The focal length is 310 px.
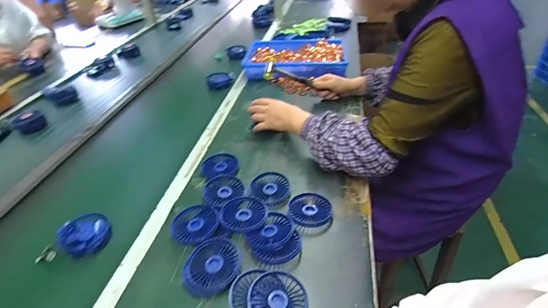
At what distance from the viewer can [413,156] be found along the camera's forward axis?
665 millimetres

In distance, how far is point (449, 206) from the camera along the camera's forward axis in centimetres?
70.0

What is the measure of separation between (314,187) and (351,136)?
13.9cm

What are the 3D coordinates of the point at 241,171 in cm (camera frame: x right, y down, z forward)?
(-7.4, 4.1, 73.2)

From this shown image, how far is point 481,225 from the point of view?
136.4cm

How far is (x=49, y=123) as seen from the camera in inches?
40.82

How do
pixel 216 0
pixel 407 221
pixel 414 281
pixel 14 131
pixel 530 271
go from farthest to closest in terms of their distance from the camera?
pixel 216 0 > pixel 414 281 > pixel 14 131 > pixel 407 221 > pixel 530 271

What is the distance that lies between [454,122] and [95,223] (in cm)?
72.8

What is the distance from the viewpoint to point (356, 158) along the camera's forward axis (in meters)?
0.618

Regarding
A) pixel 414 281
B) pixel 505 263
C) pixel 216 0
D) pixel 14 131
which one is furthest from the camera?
pixel 216 0

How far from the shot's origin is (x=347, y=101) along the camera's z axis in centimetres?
95.0

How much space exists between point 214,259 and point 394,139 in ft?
1.273

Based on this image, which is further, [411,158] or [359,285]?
[411,158]

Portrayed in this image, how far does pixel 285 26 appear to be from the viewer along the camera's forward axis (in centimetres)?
159.9

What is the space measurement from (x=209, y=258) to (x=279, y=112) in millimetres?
388

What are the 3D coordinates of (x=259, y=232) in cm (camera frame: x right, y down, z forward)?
(-2.5, 14.0, 56.7)

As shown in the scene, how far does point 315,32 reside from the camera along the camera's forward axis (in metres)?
1.461

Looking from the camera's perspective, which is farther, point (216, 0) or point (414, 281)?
point (216, 0)

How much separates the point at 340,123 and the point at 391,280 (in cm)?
72.8

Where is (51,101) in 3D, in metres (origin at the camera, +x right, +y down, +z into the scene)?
(-0.769, -0.182, 1.100)

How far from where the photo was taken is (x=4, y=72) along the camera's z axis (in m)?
1.363

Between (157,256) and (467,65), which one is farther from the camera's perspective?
(157,256)

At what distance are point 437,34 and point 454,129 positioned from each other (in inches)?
7.69
